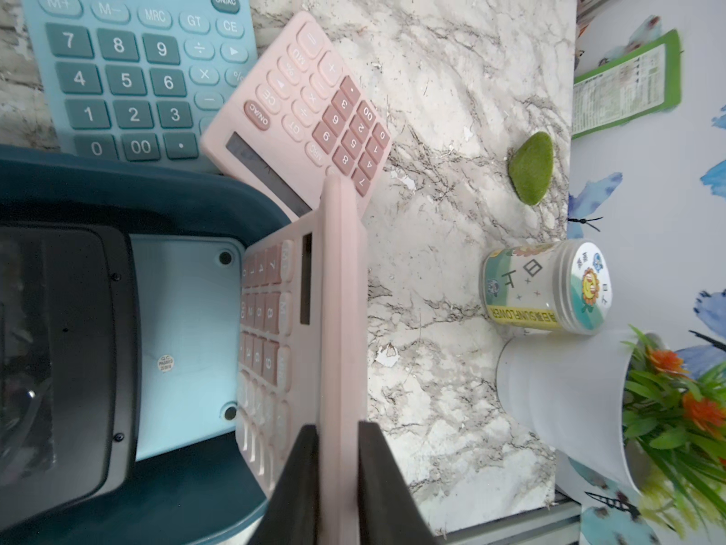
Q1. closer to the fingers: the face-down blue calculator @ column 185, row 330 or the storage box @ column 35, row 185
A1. The face-down blue calculator

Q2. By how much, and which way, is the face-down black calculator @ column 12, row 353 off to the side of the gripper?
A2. Left 125 mm

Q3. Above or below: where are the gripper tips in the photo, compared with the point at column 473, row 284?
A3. Below

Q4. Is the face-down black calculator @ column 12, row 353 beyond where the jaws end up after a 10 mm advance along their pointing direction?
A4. Yep

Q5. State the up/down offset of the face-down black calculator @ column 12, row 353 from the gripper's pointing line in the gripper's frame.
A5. Up 8 mm

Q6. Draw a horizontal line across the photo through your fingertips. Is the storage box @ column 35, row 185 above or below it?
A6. Above

